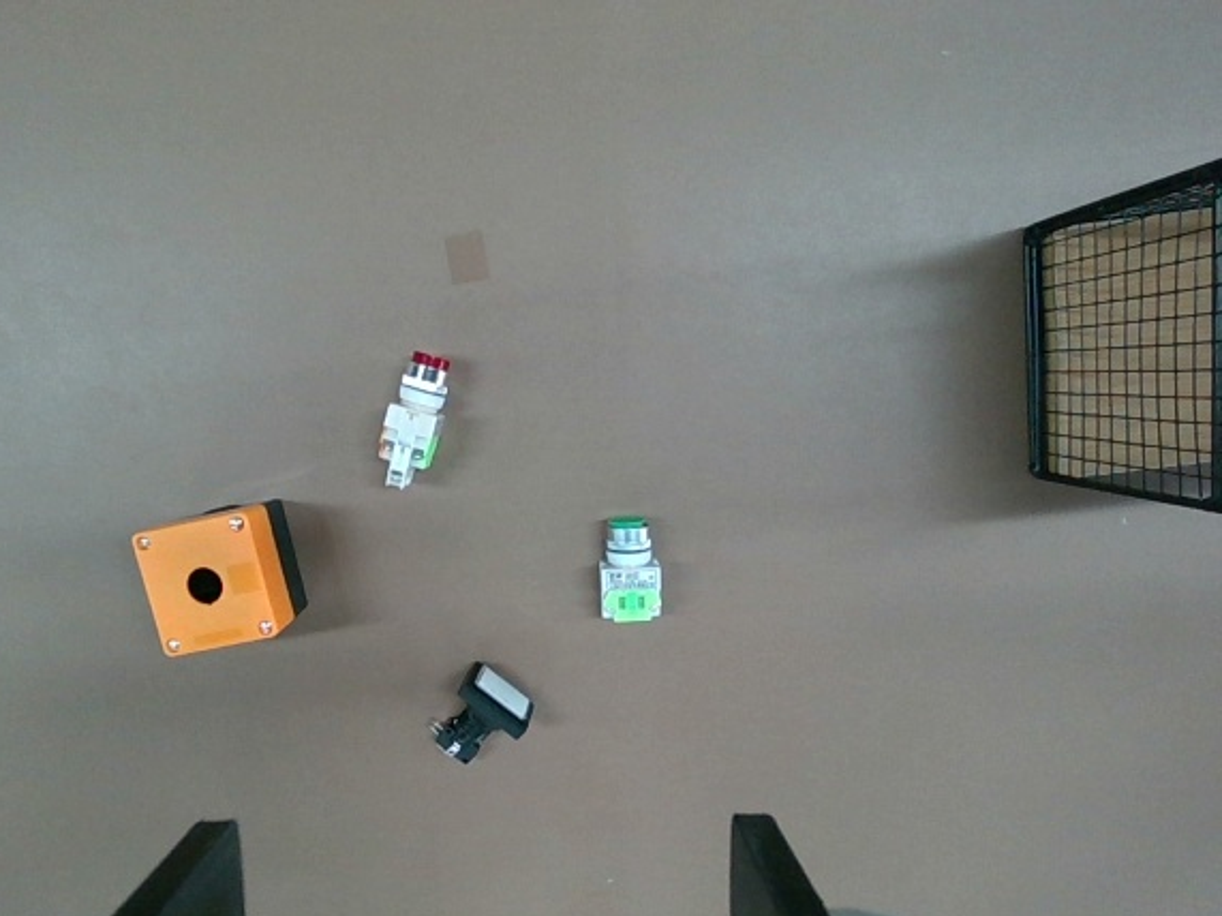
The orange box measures 90mm across.
